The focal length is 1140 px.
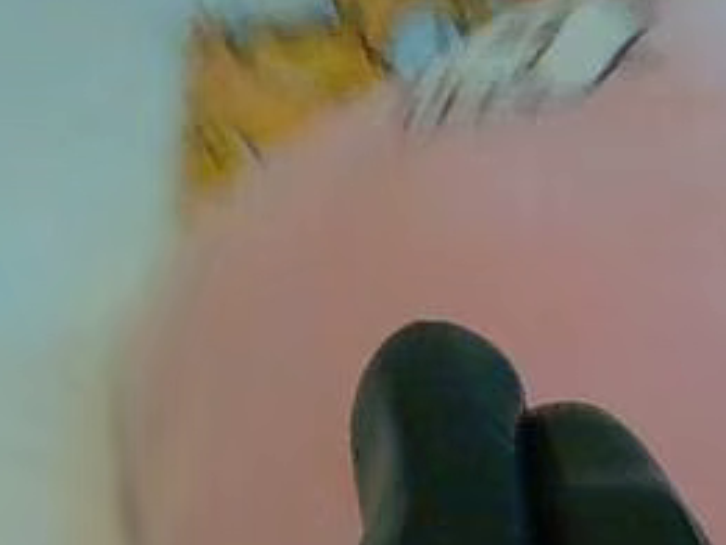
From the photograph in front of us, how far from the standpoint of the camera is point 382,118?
1.208 ft

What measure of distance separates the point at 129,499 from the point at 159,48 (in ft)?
1.882

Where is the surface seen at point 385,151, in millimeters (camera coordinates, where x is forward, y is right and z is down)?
(346, 7, -35)

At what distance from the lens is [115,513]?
41.8 centimetres

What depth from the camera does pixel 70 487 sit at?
1.394 feet

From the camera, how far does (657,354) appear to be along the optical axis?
0.837 ft

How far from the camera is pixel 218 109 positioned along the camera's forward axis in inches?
32.45

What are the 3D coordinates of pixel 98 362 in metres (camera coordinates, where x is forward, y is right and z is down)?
(0.504, -0.115, 0.041)

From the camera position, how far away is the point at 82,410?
1.544ft

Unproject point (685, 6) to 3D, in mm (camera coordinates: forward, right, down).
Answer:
(338, 96, -78)

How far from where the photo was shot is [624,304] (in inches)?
10.46

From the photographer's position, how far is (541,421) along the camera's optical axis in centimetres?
8.9

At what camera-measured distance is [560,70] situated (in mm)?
331
